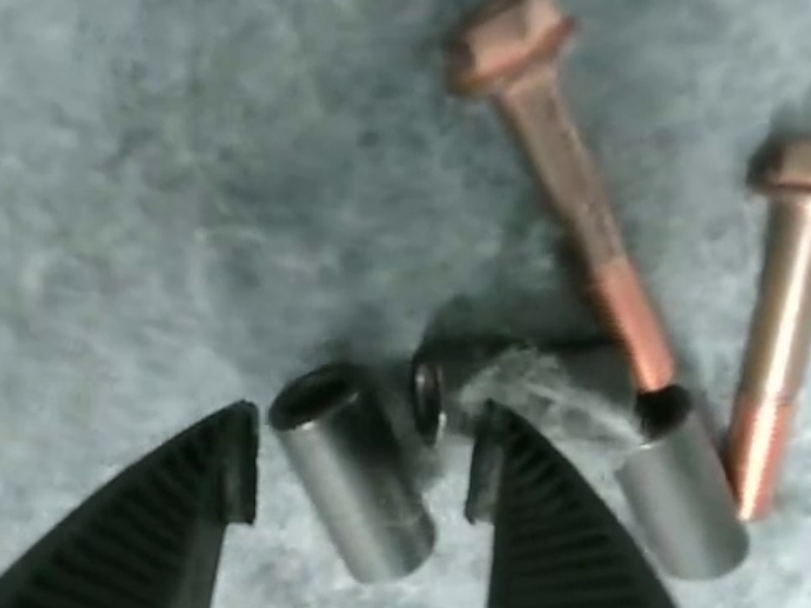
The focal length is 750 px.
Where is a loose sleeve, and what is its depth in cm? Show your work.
Position in the image: (350, 472)
Edge pixels: (309, 374), (409, 573)
Span in the image = √((409 − 309)² + (573 − 374)²) = 223 px
True span ≈ 3.9 cm
Depth = focal length × true span ÷ span in the image = 750 × 3.9 ÷ 223 = 13.1 cm
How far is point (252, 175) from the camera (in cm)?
11.1
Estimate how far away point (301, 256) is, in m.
0.118
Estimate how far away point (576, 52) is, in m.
0.113
